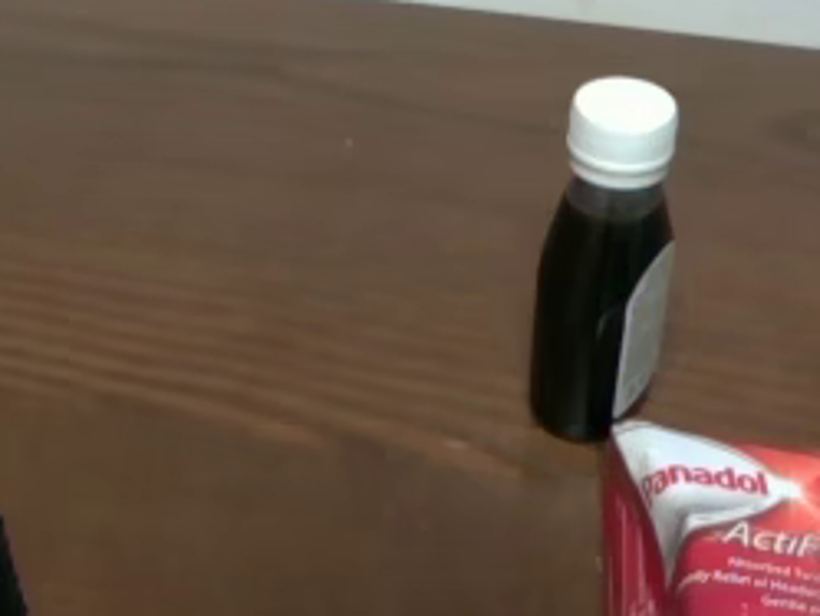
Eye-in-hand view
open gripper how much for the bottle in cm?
3.7 centimetres
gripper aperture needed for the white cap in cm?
2.8 centimetres
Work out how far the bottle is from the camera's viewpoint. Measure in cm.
31.0 centimetres
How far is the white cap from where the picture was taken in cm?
29.4 centimetres
